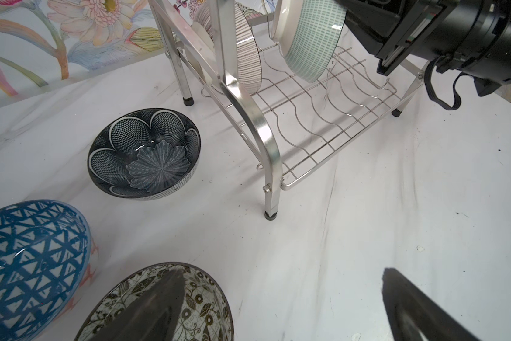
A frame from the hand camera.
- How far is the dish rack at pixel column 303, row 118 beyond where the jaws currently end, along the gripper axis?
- approximately 0.297 meters
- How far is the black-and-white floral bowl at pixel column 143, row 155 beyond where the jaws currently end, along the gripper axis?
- approximately 0.189 meters
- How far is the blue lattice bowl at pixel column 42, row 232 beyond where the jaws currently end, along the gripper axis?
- approximately 0.102 meters
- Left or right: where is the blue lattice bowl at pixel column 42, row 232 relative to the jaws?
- left
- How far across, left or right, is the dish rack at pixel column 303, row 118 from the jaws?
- right by 0.040 meters
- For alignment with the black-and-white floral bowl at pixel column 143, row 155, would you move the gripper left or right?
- left
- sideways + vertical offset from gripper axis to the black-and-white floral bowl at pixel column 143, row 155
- left by 0.183 meters and down by 0.024 meters
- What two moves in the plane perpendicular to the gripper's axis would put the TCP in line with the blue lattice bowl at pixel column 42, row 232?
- left by 0.248 meters and down by 0.066 meters
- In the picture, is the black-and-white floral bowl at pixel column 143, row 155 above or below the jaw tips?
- above
